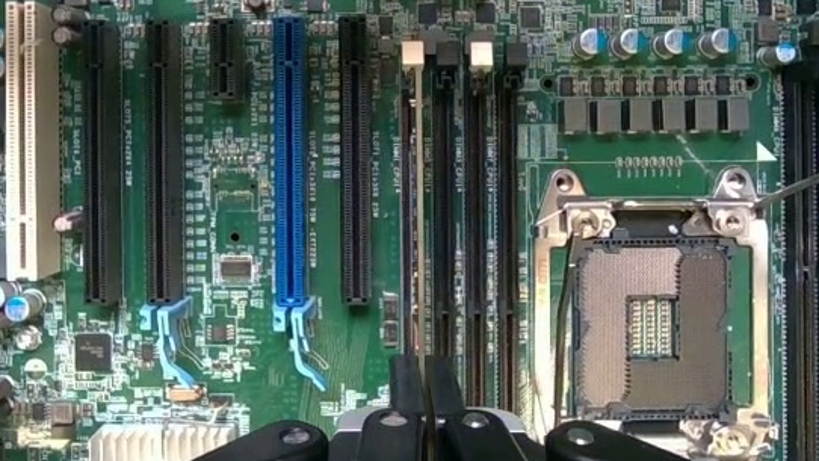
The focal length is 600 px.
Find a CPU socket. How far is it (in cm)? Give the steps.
Pixel: (644, 318)
Edge pixels: (652, 239), (652, 417)
Apparent span = 417 − 239 = 178 px
Actual span ≈ 5.8 cm
Distance from the camera = focal length × actual span / apparent span = 600 × 5.8 / 178 = 19.6 cm
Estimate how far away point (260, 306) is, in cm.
19.4
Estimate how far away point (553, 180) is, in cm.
19.2
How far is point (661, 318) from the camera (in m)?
0.192
